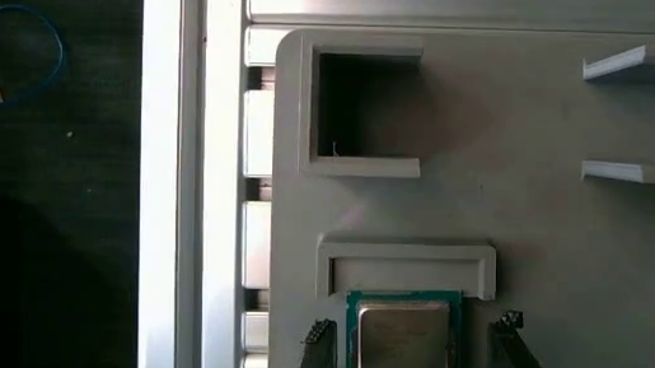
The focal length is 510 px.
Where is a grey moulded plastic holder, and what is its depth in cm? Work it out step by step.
Position in the image: (346, 65)
Endpoints: (358, 175), (362, 33)
Span in pixels = sqrt((362 - 358)^2 + (175 - 33)^2) = 142 px
Physical span ≈ 4.0 cm
Depth = focal length * physical span / span in pixels = 510 * 4.0 / 142 = 14.4 cm
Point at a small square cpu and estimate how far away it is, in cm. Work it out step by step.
Position in the image: (405, 332)
Endpoints: (347, 346), (458, 346)
Span in pixels = 458 - 347 = 111 px
Physical span ≈ 3.6 cm
Depth = focal length * physical span / span in pixels = 510 * 3.6 / 111 = 16.5 cm
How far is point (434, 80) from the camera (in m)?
0.176
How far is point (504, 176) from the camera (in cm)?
17.6
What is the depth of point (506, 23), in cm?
18.4
